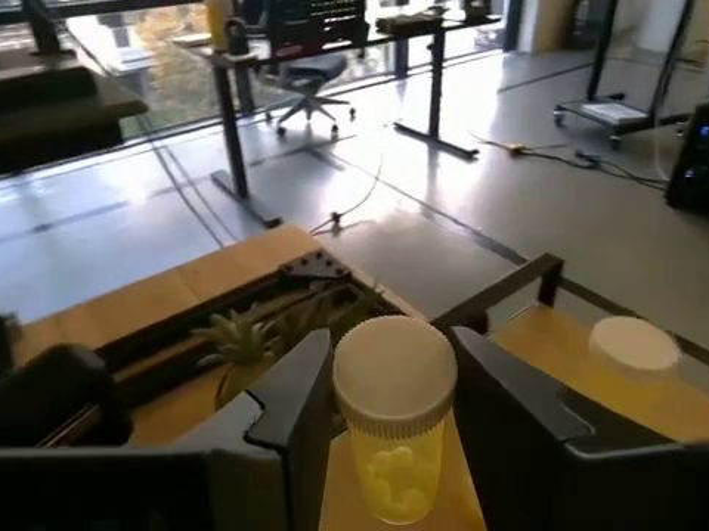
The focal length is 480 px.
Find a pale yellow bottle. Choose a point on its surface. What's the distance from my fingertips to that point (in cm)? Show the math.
Where the fingertips would meet: at (397, 348), depth ≈ 10.9 cm
Pale yellow bottle: at (395, 359), depth ≈ 9.8 cm
Ahead = object depth - fingertip depth = 9.8 - 10.9 = -1.1 cm
Right of the fingertips ≈ -0.2 cm
Down from the fingertips ≈ 0.0 cm
Straight-line distance = sqrt(ahead^2 + right^2 + down^2) = sqrt((-1.1)^2 + (-0.2)^2 + 0.0^2) = 1.1 cm
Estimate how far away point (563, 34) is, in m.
4.824
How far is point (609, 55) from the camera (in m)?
4.277
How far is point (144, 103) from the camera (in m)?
0.682
